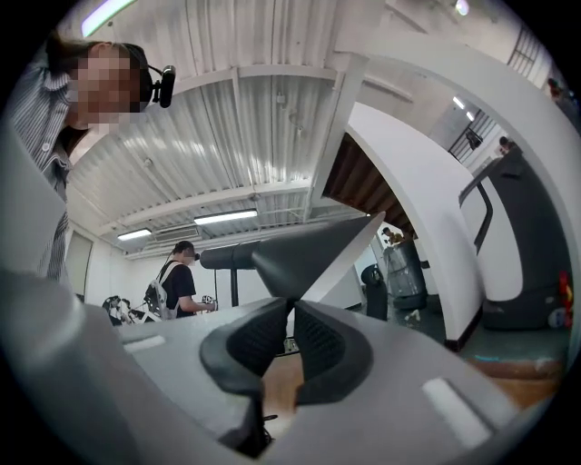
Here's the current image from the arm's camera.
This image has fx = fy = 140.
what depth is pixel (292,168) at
221.4 cm
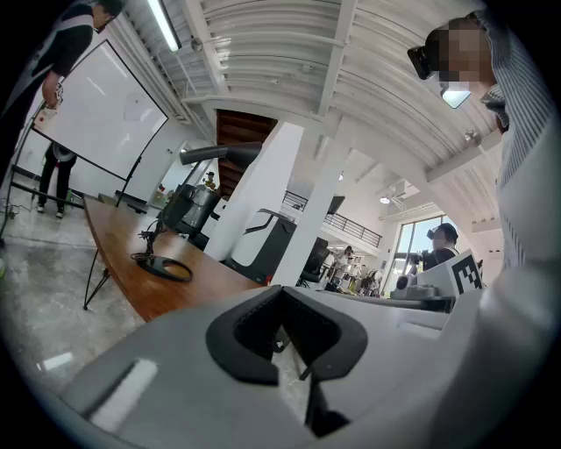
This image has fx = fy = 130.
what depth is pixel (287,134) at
210.4 cm
